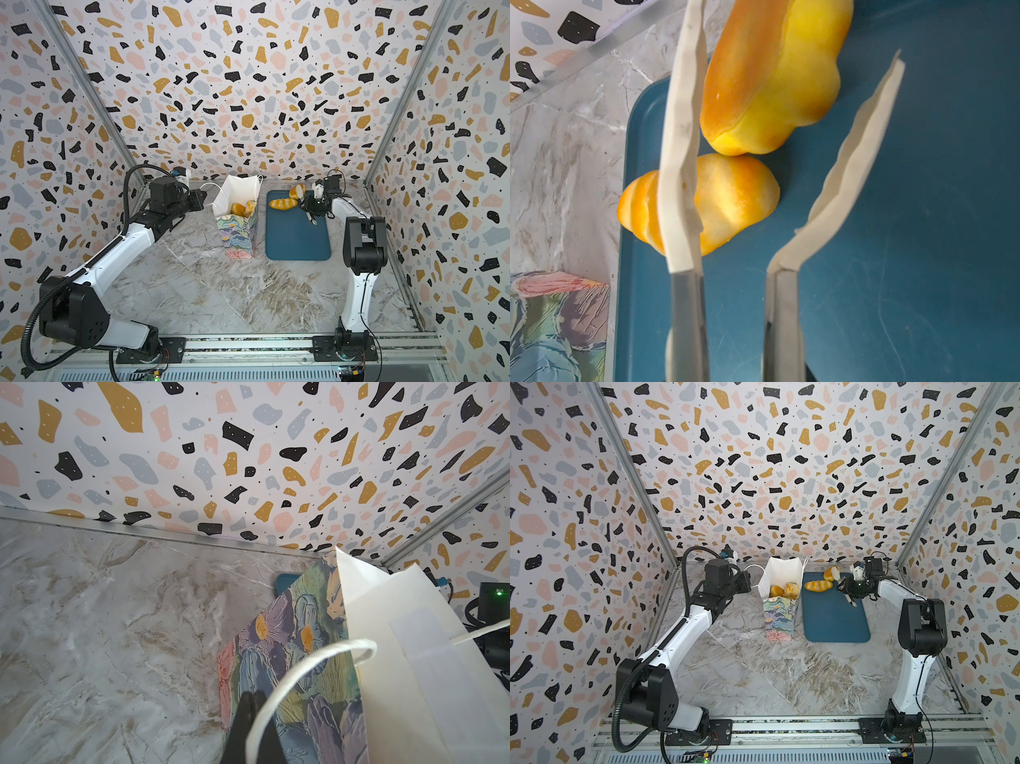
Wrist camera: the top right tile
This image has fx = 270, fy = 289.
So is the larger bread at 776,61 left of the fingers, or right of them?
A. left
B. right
B. right
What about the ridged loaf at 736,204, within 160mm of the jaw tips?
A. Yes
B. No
A. Yes
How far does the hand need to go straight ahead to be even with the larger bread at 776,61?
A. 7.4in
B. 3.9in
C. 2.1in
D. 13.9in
C. 2.1in
